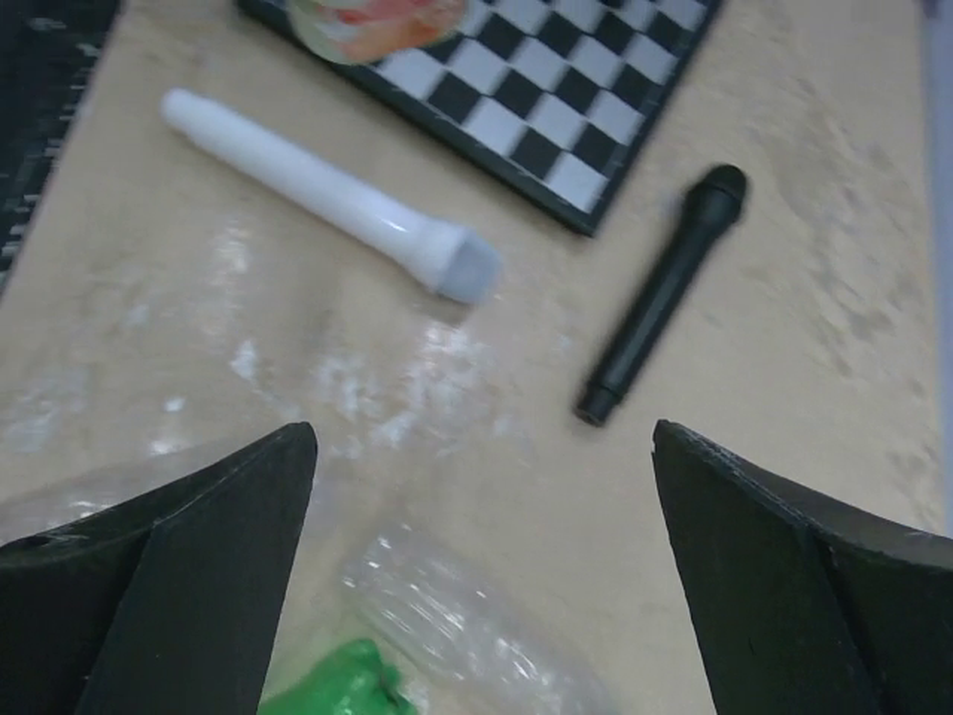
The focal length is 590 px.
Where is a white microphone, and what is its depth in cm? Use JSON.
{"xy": [457, 267], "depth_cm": 36.6}
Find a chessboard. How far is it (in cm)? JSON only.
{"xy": [547, 90], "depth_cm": 44.3}
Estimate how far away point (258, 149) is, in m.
0.365
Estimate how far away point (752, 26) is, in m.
0.550
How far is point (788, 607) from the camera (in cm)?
8.3
